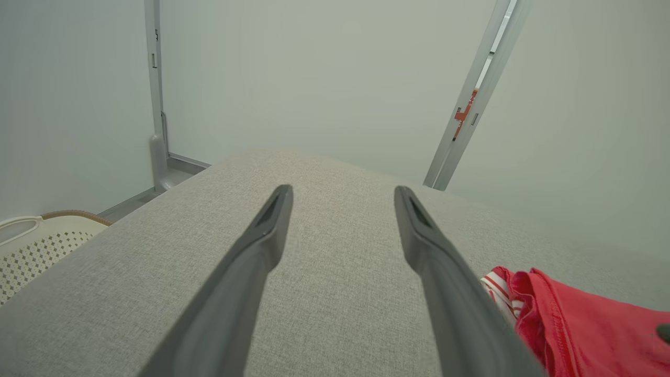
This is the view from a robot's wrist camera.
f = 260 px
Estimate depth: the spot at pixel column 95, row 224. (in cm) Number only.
56.5
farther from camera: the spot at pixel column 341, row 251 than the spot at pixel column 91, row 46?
no
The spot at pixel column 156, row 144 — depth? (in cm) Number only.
74.6
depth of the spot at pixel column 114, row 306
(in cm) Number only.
20.8
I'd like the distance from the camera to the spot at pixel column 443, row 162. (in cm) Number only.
82.1
